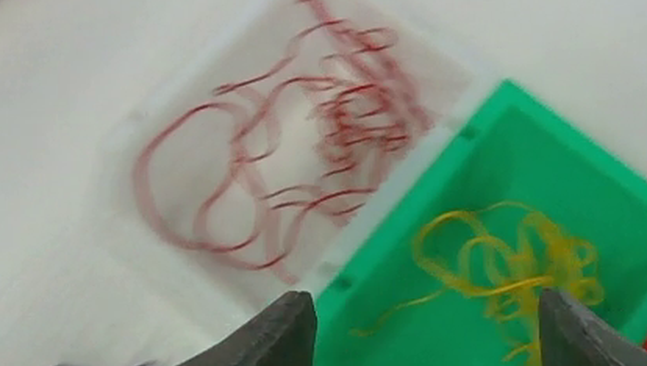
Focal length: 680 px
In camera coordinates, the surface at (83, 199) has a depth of 40 centimeters.
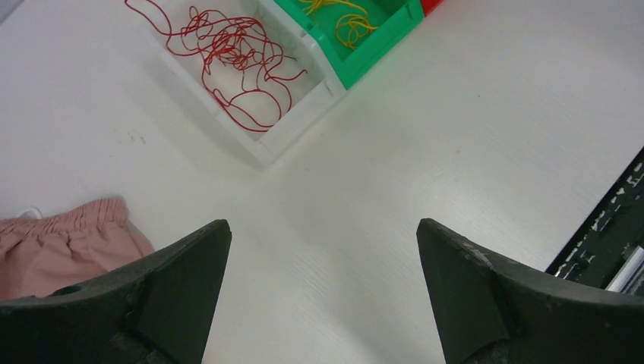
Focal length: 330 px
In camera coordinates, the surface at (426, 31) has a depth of 39 centimeters.
